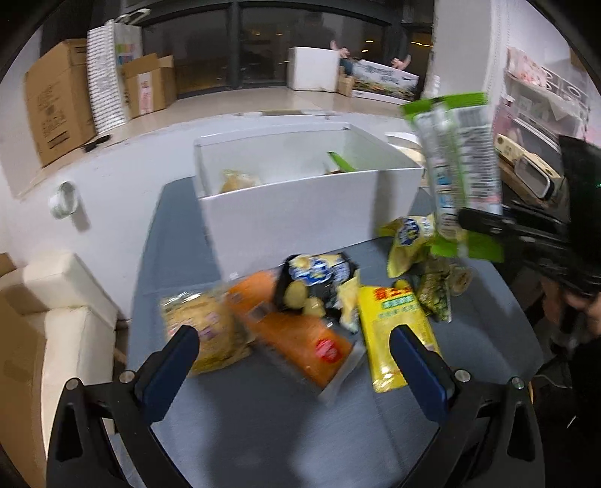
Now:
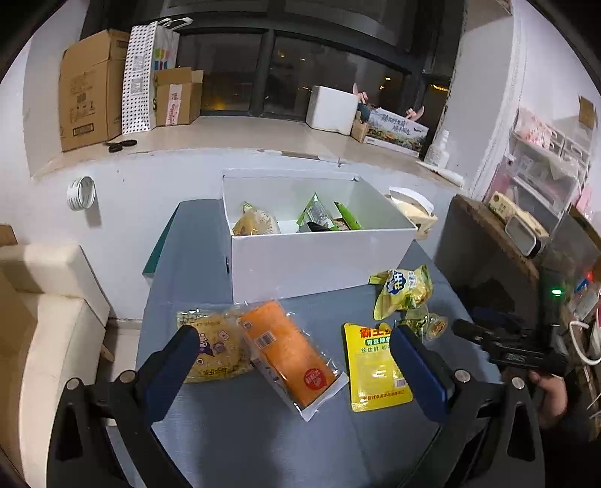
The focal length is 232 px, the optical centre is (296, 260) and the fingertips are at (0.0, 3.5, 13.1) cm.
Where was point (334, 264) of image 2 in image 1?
[332, 216]
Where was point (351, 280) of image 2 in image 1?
[356, 236]
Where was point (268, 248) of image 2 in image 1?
[248, 205]
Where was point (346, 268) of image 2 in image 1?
[348, 219]
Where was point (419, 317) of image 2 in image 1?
[441, 269]
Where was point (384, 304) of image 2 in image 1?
[399, 258]
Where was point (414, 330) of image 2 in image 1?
[437, 287]
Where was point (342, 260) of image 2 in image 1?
[341, 210]
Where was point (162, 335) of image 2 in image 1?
[148, 326]
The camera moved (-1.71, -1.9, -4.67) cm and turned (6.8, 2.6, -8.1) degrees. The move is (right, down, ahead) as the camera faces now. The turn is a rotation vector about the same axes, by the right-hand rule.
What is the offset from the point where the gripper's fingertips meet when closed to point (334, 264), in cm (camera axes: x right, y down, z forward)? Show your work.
Same point in image 1: (332, 216)
Lens distortion: too large to triangulate
Depth by eye ≈ 31.1 cm
Right of the camera = (x − centre x) × depth / focal length = (334 − 296) × 31.1 / 232 = 5.1 cm
Down from the camera = (y − centre y) × depth / focal length = (264 − 260) × 31.1 / 232 = 0.5 cm
Offset = (right, down, depth) − fingertips = (5.1, 0.5, 31.1) − (0.0, 3.5, 13.1) = (5.1, -3.0, 18.0) cm
Is that point where the fingertips would close? no
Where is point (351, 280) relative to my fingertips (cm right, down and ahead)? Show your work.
Same point in image 1: (356, 236)
Lens distortion: too large to triangulate
Depth by eye ≈ 35.5 cm
Right of the camera ≈ 8.5 cm
Down from the camera ≈ 3.3 cm
Offset = (right, down, depth) − fingertips = (8.5, 3.3, 35.5) − (0.0, 3.5, 13.1) = (8.5, -0.2, 22.4) cm
Is that point where the fingertips would close? no
